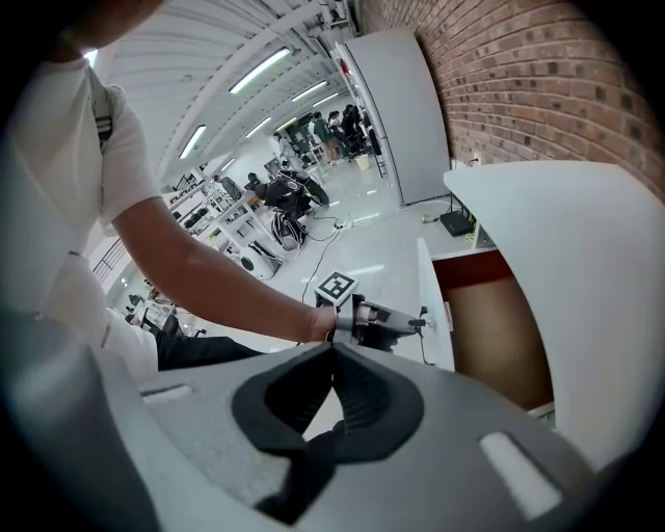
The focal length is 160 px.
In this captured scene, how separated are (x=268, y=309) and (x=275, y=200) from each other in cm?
223.8

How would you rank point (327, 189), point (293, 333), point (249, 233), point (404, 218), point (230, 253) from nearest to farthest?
1. point (293, 333)
2. point (404, 218)
3. point (230, 253)
4. point (327, 189)
5. point (249, 233)

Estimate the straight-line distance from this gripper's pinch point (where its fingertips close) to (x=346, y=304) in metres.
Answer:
0.153

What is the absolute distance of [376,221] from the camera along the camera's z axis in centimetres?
149.6

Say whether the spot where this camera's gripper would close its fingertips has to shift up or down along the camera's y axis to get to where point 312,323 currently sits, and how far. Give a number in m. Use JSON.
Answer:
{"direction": "down", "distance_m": 0.052}

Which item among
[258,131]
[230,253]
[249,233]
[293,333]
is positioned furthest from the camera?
[258,131]

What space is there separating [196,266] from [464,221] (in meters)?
1.450

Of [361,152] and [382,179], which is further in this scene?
[361,152]

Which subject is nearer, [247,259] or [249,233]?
[247,259]

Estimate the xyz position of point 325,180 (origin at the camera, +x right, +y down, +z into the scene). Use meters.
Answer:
(-0.157, -1.906, 3.411)

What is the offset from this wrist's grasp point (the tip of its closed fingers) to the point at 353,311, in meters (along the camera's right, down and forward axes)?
(0.043, 0.031, 0.152)

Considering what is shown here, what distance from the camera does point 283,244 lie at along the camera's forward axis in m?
1.822

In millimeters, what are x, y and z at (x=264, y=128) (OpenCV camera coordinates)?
(-2463, -4851, 4396)

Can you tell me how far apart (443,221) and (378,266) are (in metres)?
0.649

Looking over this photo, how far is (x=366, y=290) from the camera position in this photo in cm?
103.7

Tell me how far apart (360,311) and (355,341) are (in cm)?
5.1

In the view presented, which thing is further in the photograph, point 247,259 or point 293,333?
point 247,259

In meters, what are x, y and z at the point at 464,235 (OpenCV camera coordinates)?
(0.959, -0.194, 0.931)

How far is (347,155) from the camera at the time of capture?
12.602ft

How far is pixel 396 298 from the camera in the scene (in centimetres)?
89.8

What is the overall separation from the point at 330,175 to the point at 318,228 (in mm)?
2353

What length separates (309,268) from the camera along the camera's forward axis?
147.1cm

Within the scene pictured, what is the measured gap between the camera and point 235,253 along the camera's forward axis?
2447 mm

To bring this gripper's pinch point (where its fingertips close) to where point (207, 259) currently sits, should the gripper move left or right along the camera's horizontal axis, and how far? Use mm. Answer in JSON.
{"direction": "left", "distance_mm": 172}

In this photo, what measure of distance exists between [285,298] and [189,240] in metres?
0.173

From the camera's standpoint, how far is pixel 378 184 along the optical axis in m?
2.070

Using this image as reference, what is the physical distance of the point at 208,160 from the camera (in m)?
3.858
